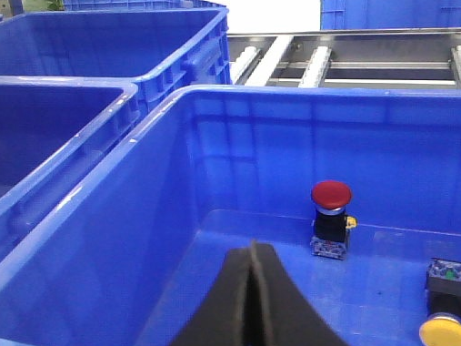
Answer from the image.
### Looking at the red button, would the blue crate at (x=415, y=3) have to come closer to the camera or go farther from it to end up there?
closer

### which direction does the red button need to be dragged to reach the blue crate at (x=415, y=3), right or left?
right

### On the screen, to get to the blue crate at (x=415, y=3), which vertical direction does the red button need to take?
up

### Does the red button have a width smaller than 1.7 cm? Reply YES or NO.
NO

